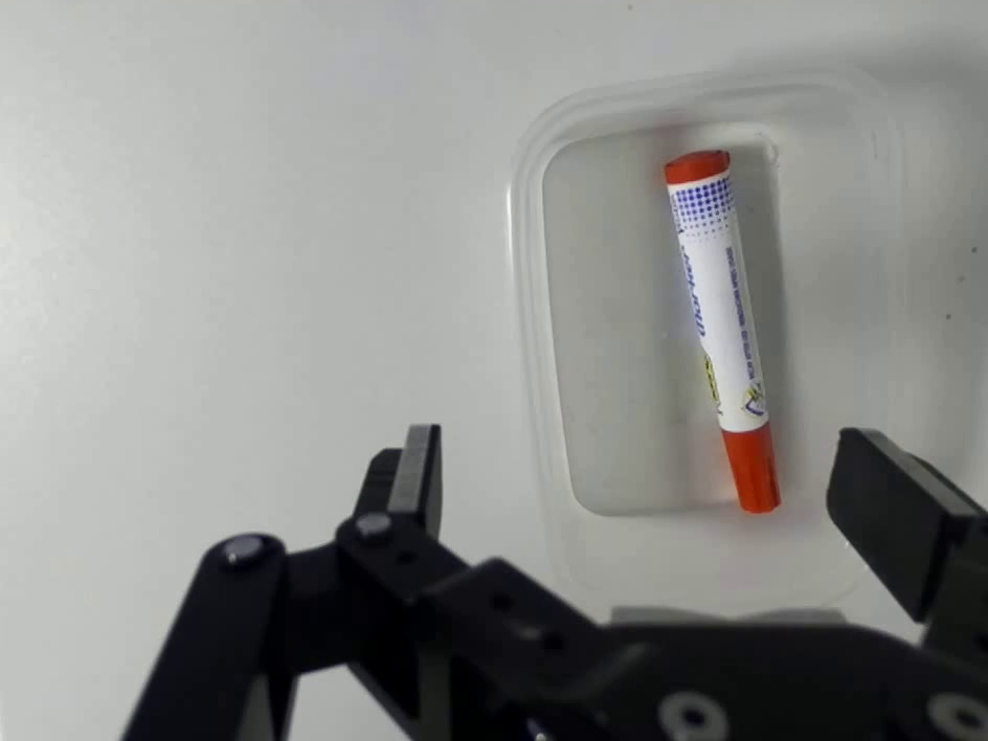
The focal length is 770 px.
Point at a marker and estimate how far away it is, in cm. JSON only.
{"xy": [724, 328], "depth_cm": 25.8}
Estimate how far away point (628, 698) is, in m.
0.08
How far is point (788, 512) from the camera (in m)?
0.30
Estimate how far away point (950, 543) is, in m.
0.13
